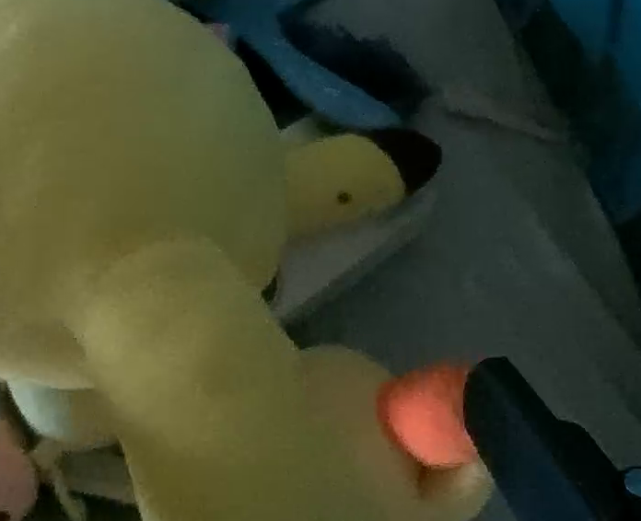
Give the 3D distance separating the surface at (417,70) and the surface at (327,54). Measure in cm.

About 6.8 cm

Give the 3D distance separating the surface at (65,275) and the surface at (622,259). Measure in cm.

About 28.1 cm

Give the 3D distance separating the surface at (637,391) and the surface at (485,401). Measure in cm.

About 19.5 cm

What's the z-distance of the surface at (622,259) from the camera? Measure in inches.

About 11.2 in

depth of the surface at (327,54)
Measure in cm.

About 31.5 cm

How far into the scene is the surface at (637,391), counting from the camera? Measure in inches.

About 9.8 in

